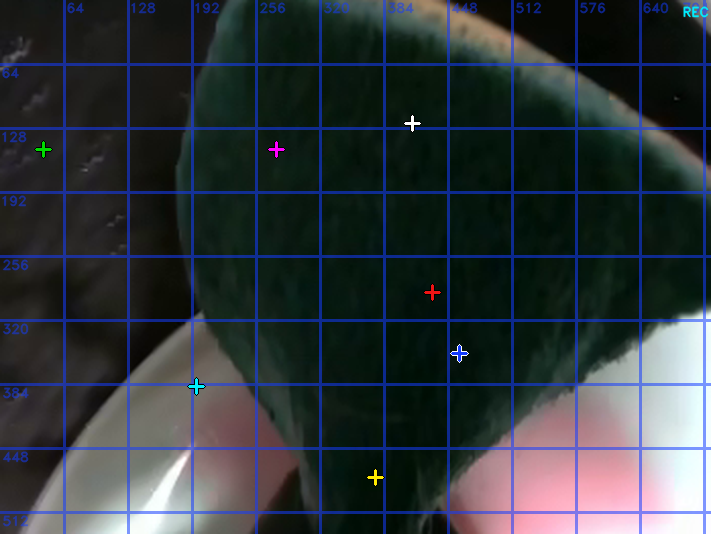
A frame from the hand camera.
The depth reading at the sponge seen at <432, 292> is 0.072 m.
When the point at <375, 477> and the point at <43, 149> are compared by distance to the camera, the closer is the point at <375, 477>.
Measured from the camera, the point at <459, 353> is 0.073 m away.
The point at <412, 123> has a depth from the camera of 0.072 m.
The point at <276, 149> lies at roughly 0.076 m from the camera.
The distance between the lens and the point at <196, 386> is 0.108 m.
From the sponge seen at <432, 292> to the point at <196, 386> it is 0.052 m.
